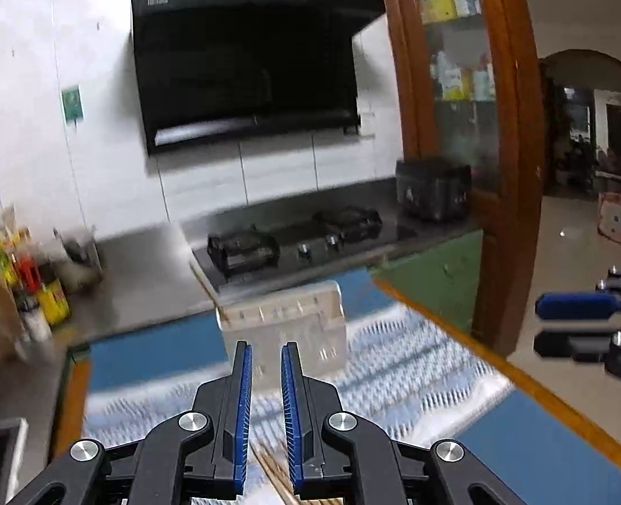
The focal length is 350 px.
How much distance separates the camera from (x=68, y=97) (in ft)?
3.164

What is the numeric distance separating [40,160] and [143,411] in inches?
41.49

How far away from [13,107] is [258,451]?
1.369 metres

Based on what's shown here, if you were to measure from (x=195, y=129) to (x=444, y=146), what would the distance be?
3.714ft

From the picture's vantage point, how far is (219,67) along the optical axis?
1.119m

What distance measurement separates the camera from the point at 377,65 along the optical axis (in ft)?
4.995

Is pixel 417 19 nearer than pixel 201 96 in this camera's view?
No

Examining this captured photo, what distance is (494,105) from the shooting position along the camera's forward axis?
1.230 m

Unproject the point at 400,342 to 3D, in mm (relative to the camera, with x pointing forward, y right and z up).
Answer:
(635, 174, -167)

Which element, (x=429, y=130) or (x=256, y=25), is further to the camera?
(x=429, y=130)

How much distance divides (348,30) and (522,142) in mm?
824

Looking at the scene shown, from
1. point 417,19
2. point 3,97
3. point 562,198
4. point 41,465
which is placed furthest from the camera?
point 562,198

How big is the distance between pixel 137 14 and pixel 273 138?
0.760 metres

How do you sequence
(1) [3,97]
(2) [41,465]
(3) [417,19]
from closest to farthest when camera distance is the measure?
1. (2) [41,465]
2. (1) [3,97]
3. (3) [417,19]

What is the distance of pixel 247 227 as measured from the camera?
4.665ft

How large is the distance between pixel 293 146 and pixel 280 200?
0.240m

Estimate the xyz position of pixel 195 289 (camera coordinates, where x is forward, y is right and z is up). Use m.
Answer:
(0.987, -0.335, -0.107)

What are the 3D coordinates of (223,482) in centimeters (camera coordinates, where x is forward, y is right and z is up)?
(6.2, -1.7, -5.0)

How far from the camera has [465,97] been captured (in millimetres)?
1355

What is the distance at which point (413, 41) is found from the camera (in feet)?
4.713

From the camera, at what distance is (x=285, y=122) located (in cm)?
133.3

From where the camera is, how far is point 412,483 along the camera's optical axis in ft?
0.216

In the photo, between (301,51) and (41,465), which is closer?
(41,465)
